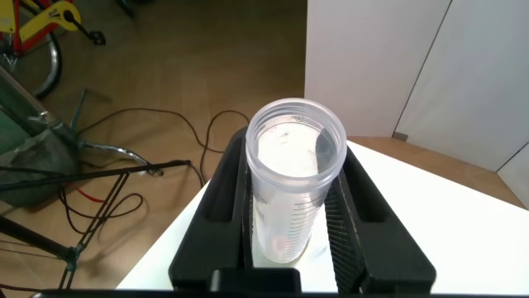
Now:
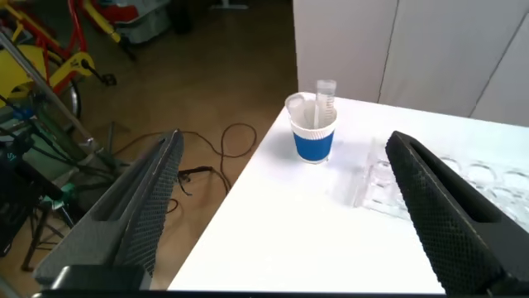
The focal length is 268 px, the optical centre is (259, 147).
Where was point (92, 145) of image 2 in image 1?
[47, 120]
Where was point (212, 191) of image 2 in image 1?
[186, 190]
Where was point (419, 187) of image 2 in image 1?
on the gripper
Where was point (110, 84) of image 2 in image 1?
[98, 43]
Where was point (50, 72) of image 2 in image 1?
[20, 22]
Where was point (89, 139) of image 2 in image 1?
[43, 113]
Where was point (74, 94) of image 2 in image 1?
[54, 51]
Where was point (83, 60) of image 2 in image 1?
[67, 12]
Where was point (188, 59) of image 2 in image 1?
[189, 24]
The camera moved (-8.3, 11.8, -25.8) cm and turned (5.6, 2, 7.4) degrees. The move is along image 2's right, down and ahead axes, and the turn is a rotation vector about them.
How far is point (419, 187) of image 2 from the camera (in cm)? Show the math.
In image 1: it moves with the camera, so can't triangulate
Estimated depth ≈ 9.2 cm
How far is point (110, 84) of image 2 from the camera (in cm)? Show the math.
In image 1: (98, 43)
Lens distortion: small
With the camera's turn undone = (98, 43) rotated by (-5.6, -2, -7.4) degrees = (79, 92)
Parallax in x = 79 - 110 = -31 px
Pixels from centre = 79 - 259 = -180 px
Depth = (focal length × move right - pixels from centre × move ahead) / parallax = (268 × (-8.3) - (-180) × (-25.8)) / (-31) = (-2224.4 - 4644) / (-31) = -6868.4 / (-31) = 221.6 cm
